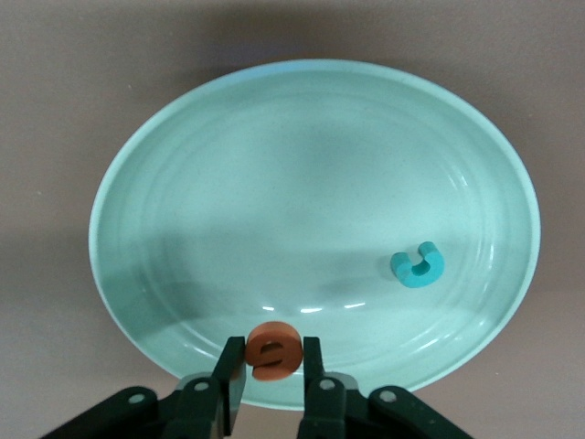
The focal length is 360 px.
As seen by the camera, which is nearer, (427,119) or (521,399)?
(427,119)

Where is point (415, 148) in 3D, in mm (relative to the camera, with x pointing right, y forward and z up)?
(50, 147, 31)

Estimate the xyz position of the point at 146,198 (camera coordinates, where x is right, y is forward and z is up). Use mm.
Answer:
(-65, 153, 11)

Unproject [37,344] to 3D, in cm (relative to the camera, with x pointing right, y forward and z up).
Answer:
(-16.3, 22.1, -7.6)

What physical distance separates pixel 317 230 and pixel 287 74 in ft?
0.25

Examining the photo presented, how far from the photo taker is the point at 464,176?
0.15 metres

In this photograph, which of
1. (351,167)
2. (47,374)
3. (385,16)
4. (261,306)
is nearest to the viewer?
(385,16)

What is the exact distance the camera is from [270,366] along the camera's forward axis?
0.506 feet

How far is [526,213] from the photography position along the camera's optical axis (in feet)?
0.47

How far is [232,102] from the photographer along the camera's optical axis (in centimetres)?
13.1

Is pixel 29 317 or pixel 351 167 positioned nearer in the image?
pixel 351 167

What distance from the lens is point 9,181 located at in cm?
16.0

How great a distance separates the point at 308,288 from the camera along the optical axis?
0.627 ft

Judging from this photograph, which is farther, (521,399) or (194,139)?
(521,399)

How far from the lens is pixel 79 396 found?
252 millimetres

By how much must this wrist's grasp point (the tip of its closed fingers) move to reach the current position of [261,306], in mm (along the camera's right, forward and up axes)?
(-8, 34, 16)

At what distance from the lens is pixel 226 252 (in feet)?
0.58

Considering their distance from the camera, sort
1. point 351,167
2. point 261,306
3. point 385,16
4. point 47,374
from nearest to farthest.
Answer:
point 385,16, point 351,167, point 261,306, point 47,374

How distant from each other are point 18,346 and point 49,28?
0.20 m

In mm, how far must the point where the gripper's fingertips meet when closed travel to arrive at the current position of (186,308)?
59

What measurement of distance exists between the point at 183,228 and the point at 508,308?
0.528 feet

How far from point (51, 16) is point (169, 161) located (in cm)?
6.3

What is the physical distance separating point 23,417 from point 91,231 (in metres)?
0.22

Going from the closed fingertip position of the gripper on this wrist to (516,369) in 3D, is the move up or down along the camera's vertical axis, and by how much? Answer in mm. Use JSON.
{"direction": "down", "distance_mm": 36}

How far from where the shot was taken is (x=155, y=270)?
177 millimetres

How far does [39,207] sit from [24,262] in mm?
39

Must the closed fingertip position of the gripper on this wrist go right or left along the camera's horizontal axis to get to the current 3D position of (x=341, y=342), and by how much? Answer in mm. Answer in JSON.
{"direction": "right", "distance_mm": 38}
